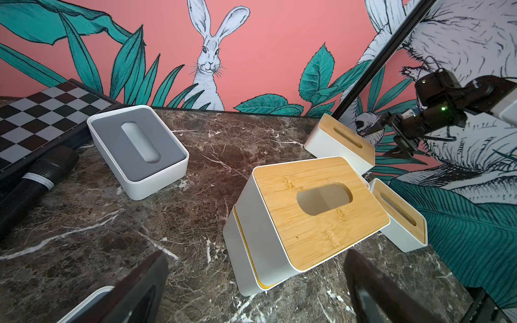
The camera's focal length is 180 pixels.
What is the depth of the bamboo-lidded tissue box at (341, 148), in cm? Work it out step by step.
Physical size ≈ 21.0 cm
Opposite edges: (313, 129), (370, 168)
Size in the image = √((370 − 313)² + (168 − 129)²) = 69 px
Depth = focal length × physical size ÷ size in the image = 180 × 21.0 ÷ 69 = 54.8 cm
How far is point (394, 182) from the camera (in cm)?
71.5
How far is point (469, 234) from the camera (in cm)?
55.4
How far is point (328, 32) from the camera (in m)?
0.59
